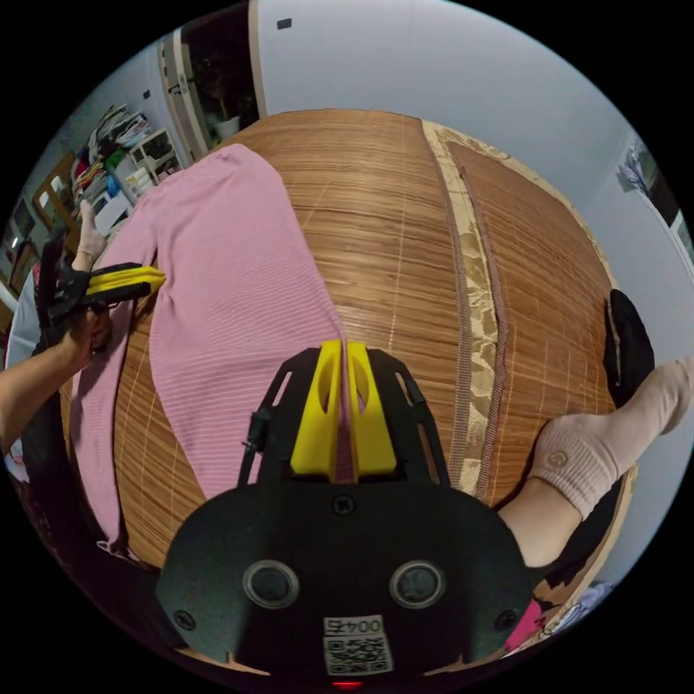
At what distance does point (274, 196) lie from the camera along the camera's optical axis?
273mm

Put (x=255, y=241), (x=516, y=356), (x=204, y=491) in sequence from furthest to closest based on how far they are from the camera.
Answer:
(x=255, y=241) → (x=516, y=356) → (x=204, y=491)

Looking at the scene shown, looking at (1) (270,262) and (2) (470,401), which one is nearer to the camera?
(2) (470,401)

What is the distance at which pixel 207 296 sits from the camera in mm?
208

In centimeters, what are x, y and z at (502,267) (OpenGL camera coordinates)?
(23.1, 12.5, -23.4)

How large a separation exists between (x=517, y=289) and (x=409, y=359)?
0.21m

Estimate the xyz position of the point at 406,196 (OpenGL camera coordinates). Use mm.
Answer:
(99, 259, -274)

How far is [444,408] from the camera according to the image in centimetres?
17.7

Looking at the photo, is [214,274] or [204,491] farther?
[214,274]

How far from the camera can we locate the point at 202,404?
0.17 meters

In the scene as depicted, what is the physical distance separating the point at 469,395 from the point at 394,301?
12.6cm

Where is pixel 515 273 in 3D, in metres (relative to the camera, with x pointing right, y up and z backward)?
(0.257, 0.119, -0.233)

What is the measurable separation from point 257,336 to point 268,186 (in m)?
0.31

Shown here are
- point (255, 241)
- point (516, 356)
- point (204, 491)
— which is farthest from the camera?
point (255, 241)

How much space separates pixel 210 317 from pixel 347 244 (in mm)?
189

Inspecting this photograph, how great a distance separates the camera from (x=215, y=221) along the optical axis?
254mm

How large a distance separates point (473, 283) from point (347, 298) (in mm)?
166

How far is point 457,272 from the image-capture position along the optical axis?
22.6 cm

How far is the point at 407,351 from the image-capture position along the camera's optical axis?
193 mm

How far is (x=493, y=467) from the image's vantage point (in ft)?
0.53

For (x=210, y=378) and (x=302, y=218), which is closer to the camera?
(x=210, y=378)

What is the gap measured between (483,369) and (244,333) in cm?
25.7

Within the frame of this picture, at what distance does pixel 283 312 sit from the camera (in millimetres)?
203
